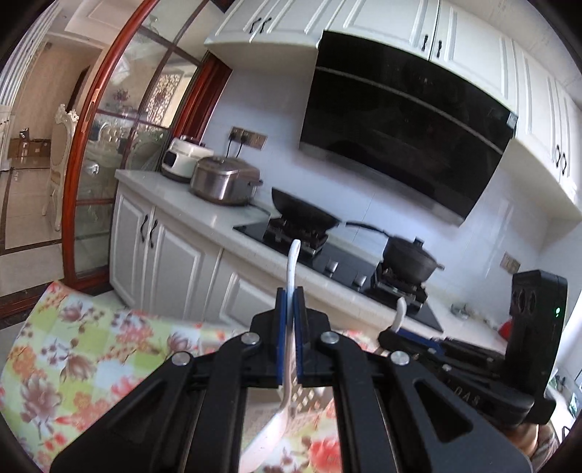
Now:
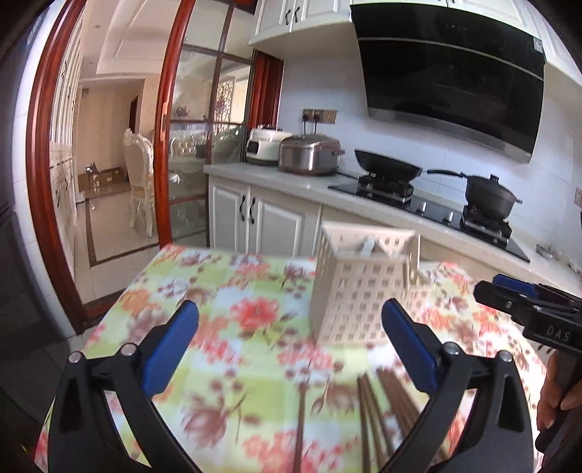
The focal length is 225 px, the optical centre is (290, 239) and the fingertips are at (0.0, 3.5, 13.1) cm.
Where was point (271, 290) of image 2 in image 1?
[151, 369]
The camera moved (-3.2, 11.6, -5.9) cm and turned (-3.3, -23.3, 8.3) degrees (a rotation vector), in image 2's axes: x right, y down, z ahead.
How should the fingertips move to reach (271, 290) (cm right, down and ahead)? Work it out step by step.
In image 1: (151, 369)
Lens distortion: too large to triangulate
Depth by eye ≈ 38.5 cm
Right of the camera ≈ -3.3 cm
Down from the camera ≈ 9.0 cm
From the fingertips = (right, down, depth) − fingertips = (-3.3, 9.0, 38.5) − (0.0, 3.5, 13.1) = (-3.3, 5.5, 25.4) cm
Between the fingers? no
